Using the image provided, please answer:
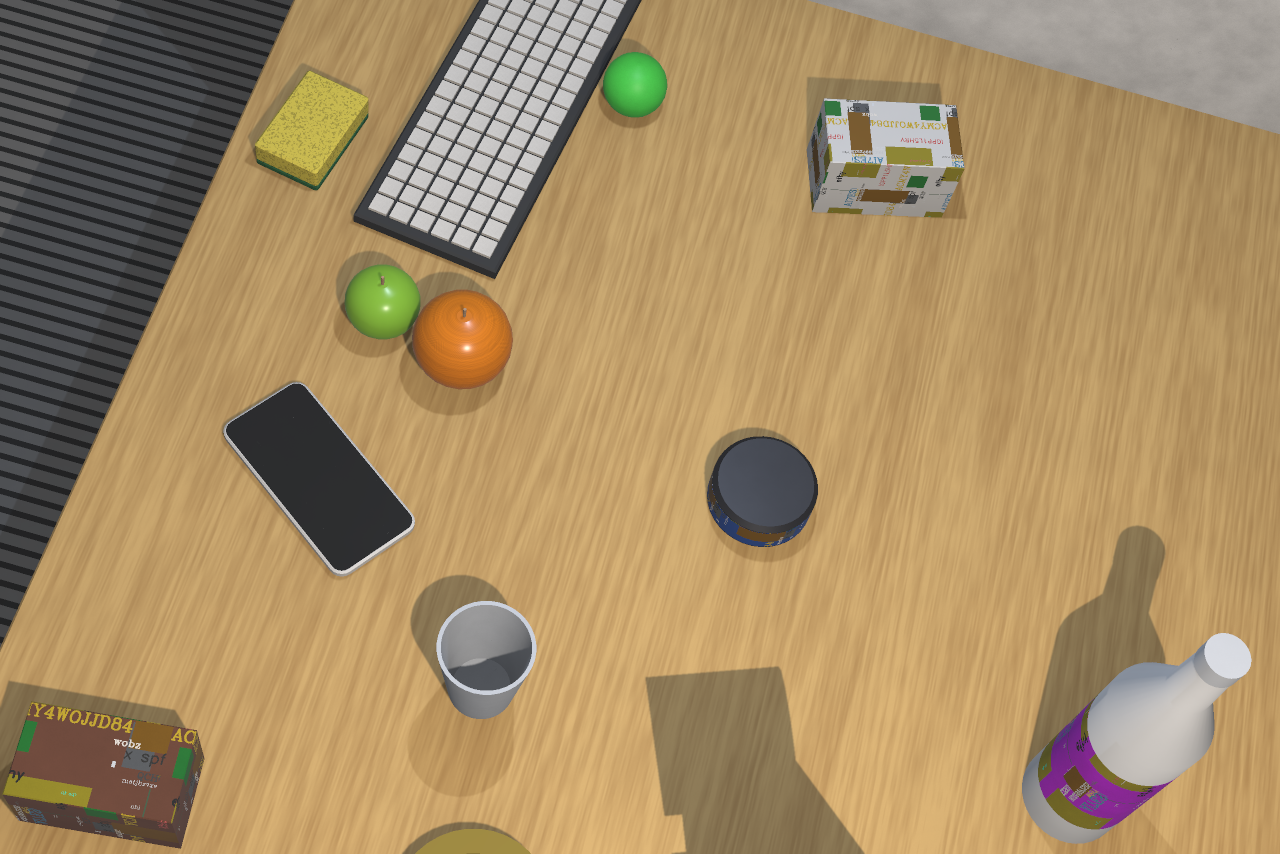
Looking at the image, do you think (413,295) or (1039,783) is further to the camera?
(413,295)

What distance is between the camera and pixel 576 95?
1.656 metres

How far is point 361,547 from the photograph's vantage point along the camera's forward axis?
4.726 feet

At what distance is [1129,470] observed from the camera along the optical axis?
1565 millimetres

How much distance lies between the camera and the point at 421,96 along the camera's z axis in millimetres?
1652

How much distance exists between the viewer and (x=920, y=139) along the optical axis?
1.601m

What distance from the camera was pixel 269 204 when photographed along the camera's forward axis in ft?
5.189

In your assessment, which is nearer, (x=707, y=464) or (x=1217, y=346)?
(x=707, y=464)

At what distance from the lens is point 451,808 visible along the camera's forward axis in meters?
1.364

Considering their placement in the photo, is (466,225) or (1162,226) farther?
(1162,226)

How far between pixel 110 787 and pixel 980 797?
634 mm

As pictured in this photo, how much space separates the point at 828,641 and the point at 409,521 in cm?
33.9

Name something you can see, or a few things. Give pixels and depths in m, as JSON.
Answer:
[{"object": "cup", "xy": [485, 657], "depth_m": 1.415}, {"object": "bottle", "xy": [1130, 742], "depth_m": 1.244}]

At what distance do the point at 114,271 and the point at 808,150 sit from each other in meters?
1.029

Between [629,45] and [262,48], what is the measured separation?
0.945m

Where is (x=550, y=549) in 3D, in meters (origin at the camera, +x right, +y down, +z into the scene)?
(-0.070, 0.096, 1.468)

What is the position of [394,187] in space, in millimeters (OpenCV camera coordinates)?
(-207, -202, 1584)

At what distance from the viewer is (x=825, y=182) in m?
1.605
